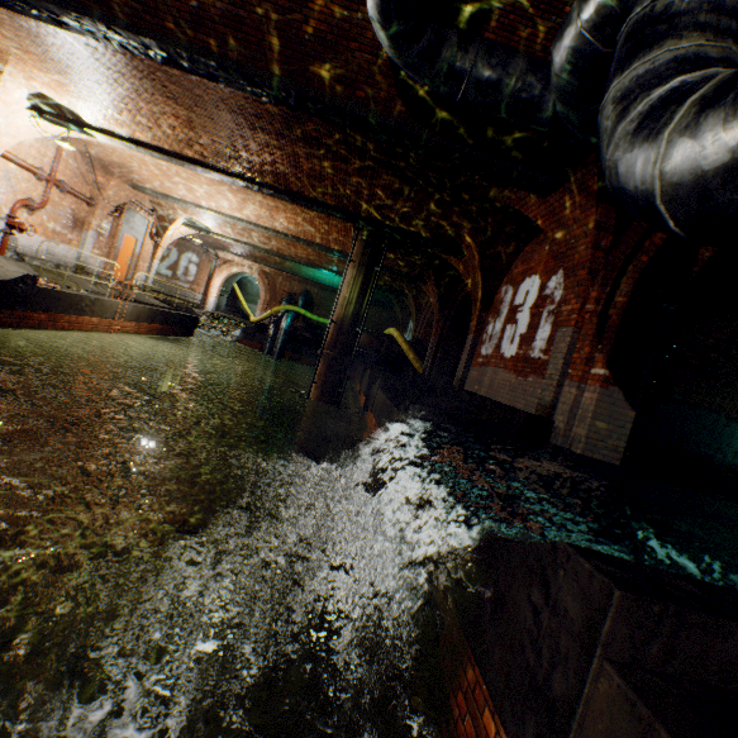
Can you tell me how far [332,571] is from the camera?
961 centimetres

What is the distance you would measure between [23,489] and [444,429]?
36.5 feet

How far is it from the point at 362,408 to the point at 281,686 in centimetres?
925

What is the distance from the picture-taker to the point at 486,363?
10.3 metres

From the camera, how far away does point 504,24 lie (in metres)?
4.32

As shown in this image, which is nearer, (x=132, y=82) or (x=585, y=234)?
(x=585, y=234)

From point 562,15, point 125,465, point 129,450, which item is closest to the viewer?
point 562,15

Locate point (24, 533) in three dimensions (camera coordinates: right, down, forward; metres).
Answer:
(-7.67, 3.65, 9.19)

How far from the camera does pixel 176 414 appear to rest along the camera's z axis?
20.7m

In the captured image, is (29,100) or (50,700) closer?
(50,700)

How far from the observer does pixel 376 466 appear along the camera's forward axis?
804cm

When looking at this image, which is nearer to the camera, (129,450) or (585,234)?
(585,234)

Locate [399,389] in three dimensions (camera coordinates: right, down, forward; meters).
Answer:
(0.88, 0.57, 11.65)

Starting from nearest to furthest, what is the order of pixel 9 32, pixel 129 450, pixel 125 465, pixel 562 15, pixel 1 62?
pixel 562 15 < pixel 9 32 < pixel 1 62 < pixel 125 465 < pixel 129 450

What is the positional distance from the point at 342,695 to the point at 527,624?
16.4 ft

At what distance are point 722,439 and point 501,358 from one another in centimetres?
831

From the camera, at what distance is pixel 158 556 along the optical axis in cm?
1007

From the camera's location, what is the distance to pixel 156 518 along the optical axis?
11.3m

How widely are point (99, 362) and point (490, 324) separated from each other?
547 inches

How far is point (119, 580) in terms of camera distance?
8909 mm

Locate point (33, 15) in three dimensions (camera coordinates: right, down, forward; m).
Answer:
(-5.08, -5.36, 6.04)

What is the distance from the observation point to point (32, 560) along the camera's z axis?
8689 millimetres

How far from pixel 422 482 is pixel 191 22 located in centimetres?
689
